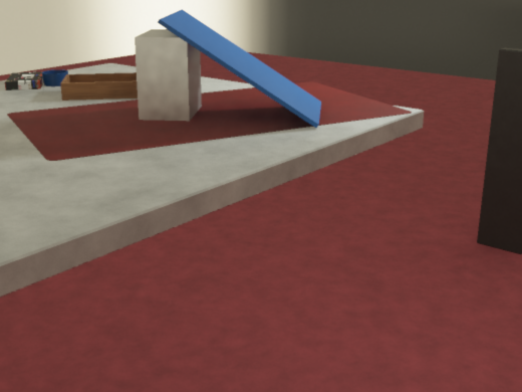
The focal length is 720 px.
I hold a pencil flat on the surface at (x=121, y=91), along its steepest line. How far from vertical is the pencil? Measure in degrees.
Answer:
0°
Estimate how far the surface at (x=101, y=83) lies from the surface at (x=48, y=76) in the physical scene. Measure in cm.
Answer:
16.1 centimetres
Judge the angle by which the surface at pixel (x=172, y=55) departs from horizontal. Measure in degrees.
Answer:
90°
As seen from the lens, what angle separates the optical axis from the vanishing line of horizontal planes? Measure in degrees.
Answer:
19°
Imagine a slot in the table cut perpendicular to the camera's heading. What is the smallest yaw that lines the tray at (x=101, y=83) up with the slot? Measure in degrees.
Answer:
8°
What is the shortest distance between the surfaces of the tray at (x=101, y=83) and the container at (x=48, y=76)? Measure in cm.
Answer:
4.1 centimetres
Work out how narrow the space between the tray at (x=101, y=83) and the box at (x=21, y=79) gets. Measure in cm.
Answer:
5.2 centimetres
